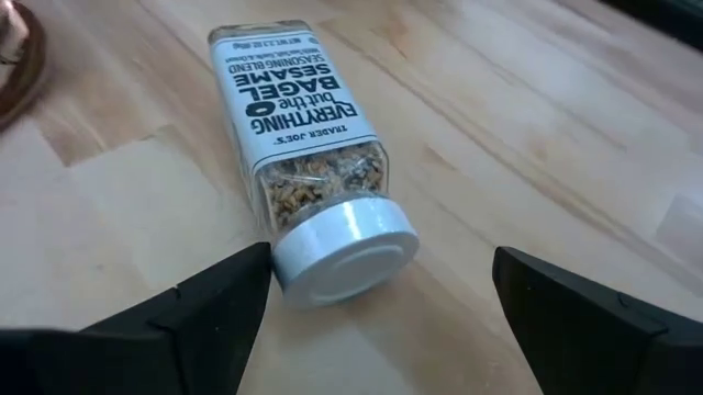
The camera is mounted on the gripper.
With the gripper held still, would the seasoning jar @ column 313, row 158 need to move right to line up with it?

Yes.

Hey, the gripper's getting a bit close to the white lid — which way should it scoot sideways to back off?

Right.

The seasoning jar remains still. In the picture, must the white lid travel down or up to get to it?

Up.

